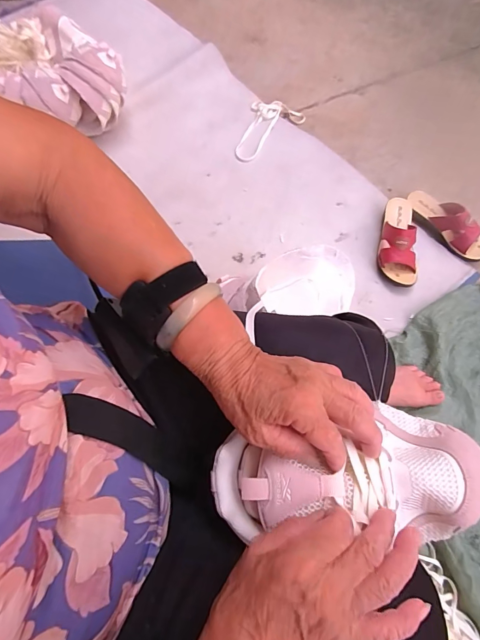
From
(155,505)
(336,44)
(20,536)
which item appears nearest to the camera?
(20,536)

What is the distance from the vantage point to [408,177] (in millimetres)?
933

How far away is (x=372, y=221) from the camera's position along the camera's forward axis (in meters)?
0.87

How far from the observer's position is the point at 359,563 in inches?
8.69

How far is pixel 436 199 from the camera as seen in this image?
34.46 inches

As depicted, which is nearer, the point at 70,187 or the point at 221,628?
the point at 221,628

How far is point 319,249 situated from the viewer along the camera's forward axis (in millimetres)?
575

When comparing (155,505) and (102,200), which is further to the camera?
(155,505)

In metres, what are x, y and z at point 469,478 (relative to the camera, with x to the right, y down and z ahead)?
(0.177, 0.121, 0.263)

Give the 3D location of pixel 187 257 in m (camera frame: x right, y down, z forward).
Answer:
(-0.038, -0.050, 0.293)

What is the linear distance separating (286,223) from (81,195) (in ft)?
2.29

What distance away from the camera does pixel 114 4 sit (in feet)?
3.90

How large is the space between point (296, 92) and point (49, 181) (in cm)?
104.1

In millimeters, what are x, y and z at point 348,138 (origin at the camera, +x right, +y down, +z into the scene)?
(312, -511, 998)

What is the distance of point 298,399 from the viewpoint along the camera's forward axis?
0.25 meters

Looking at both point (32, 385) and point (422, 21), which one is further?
point (422, 21)

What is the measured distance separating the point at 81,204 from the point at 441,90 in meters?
1.28

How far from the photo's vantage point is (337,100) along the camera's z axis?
1.05m

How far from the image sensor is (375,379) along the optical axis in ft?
1.11

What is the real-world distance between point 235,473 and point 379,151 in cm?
97.7

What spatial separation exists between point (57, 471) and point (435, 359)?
2.315ft

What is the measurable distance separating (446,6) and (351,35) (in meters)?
0.41

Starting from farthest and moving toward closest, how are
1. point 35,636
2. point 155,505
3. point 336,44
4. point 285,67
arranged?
1. point 336,44
2. point 285,67
3. point 155,505
4. point 35,636
